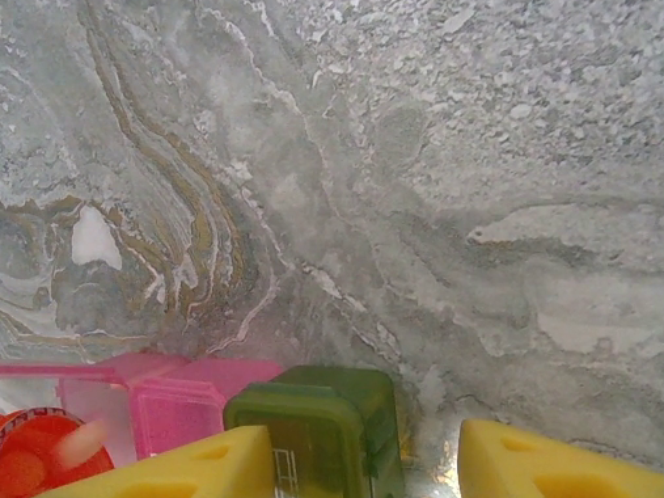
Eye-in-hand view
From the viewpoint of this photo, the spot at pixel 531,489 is 0.065 metres away.
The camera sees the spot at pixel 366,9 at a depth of 0.101 metres.
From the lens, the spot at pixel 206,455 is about 0.080 metres away.
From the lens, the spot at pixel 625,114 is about 0.081 metres away.
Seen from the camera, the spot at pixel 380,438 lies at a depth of 0.096 metres.
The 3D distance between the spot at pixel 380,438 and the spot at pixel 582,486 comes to 0.037 metres.
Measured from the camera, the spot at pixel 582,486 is 0.069 metres away.
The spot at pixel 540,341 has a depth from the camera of 0.092 metres.
